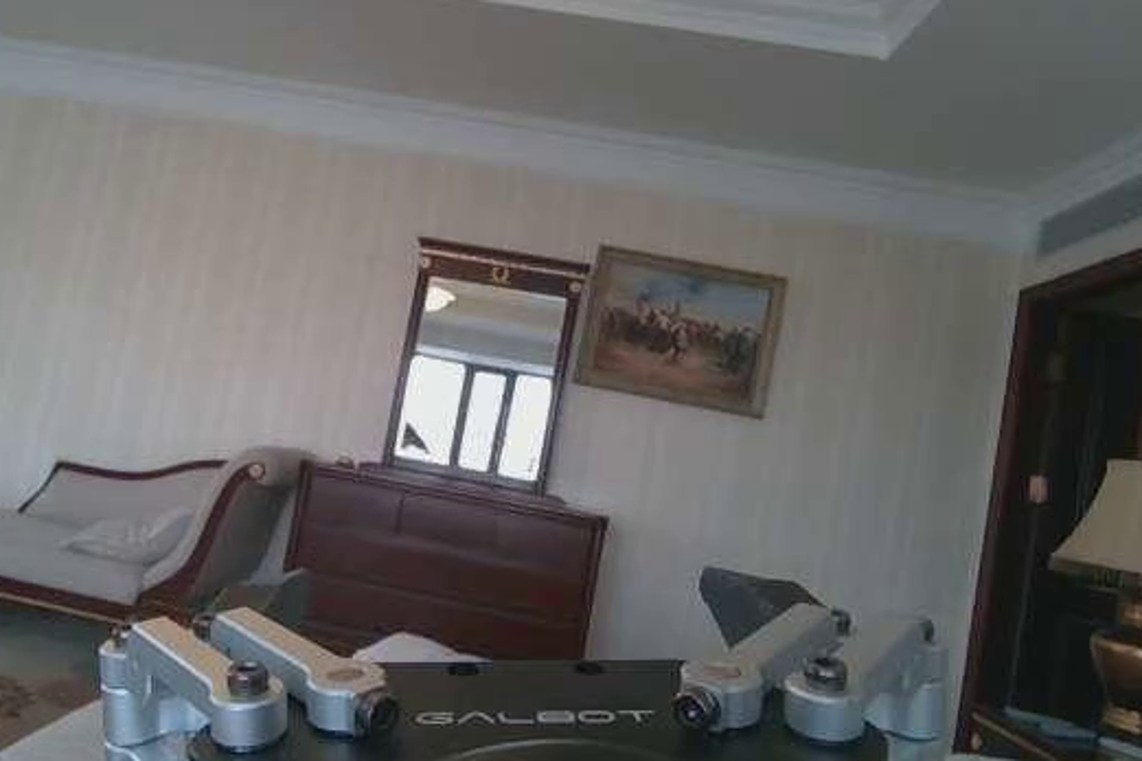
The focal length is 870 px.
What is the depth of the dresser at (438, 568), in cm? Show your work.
Real size ≈ 114.0 cm
Edges: (287, 541), (591, 596)
Size in pixels = √((591 − 287)² + (596 − 541)²) = 309 px
Distance = focal length × real size / size in pixels = 870 × 114.0 / 309 = 321.0 cm
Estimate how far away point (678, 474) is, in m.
3.628
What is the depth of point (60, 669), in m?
2.959
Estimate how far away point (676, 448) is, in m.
3.637
